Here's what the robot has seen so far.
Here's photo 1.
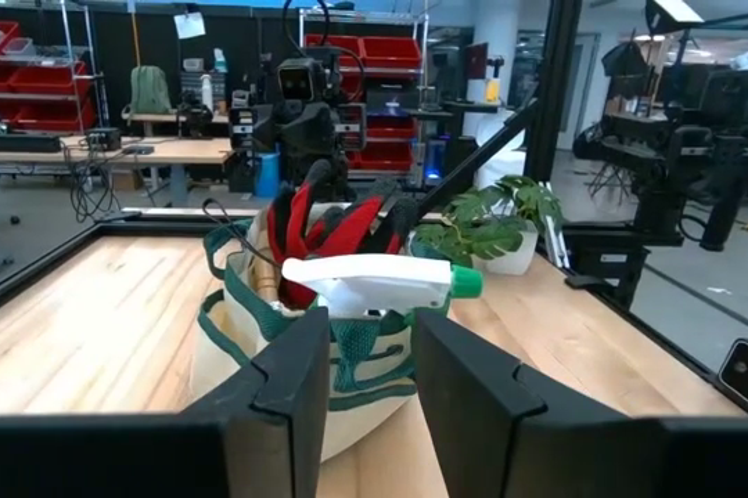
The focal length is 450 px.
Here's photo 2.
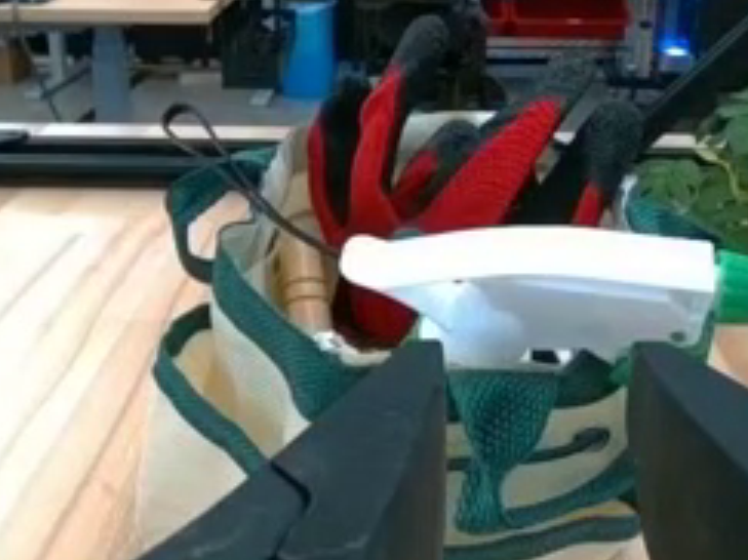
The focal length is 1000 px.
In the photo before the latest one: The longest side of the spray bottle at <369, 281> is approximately eighty-two millimetres.
